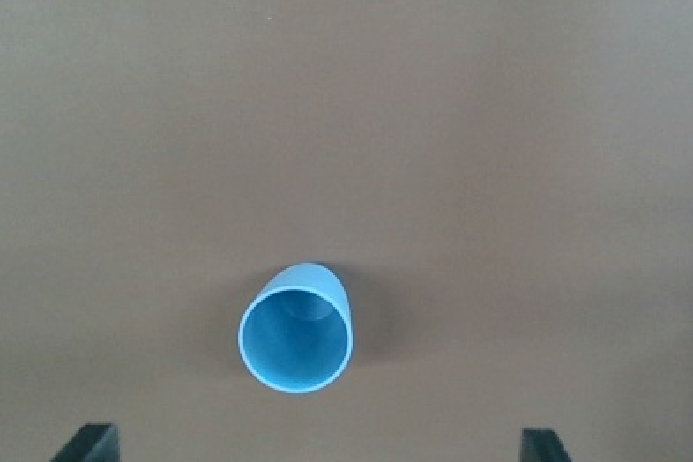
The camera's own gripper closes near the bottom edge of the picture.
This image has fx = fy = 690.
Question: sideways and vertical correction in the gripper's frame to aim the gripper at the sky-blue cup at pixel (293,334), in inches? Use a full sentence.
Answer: The gripper should go 2 in to the left and 4 in down.

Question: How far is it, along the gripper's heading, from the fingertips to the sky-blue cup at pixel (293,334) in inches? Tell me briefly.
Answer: About 15 in.

